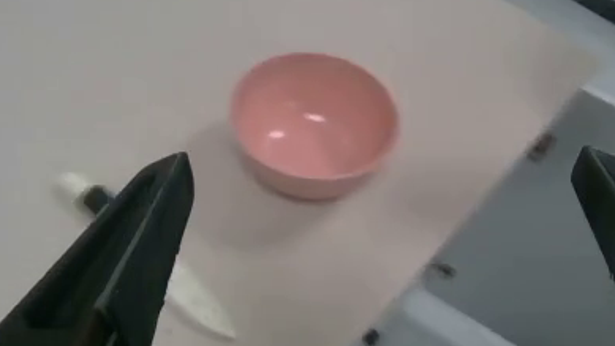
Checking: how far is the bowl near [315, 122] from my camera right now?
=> Roughly 51.3 centimetres.
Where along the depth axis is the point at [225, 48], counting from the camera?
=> Roughly 60.6 centimetres.
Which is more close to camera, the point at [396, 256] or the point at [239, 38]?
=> The point at [396, 256].
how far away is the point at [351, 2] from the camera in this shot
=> Roughly 69.7 centimetres.
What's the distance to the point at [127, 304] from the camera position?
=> Roughly 9.0 centimetres.
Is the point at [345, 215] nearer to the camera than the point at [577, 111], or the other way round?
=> The point at [345, 215].
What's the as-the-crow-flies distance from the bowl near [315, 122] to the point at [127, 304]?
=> Roughly 43.2 centimetres.
